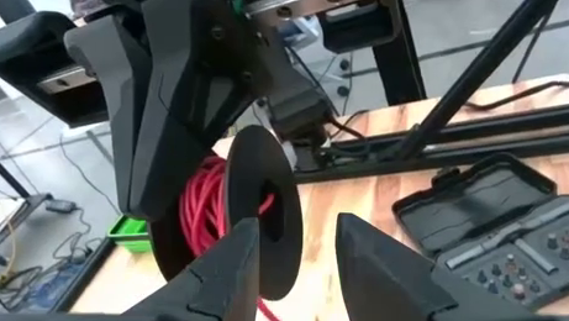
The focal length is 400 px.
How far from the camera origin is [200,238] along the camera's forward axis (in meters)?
0.143

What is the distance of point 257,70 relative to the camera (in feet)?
0.541

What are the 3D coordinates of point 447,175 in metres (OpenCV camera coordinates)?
(0.206, 0.020, 0.516)

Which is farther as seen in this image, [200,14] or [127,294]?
[127,294]

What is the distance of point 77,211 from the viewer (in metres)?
2.681

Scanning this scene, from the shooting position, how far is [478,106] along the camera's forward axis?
24.77 inches

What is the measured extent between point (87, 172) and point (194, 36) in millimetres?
3399

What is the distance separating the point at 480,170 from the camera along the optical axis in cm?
52.3

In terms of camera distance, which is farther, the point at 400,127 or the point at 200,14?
the point at 400,127

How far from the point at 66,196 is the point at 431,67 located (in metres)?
2.692

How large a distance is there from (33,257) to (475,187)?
105.86 inches

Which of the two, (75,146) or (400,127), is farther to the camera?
(75,146)

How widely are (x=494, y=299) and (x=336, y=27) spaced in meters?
0.127

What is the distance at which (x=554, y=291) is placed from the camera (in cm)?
36.3

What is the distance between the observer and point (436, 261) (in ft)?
1.403

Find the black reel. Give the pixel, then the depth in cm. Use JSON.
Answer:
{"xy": [269, 221], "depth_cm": 16.0}

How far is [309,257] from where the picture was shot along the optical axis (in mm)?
526

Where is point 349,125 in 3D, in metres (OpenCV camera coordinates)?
(0.119, -0.064, 0.740)
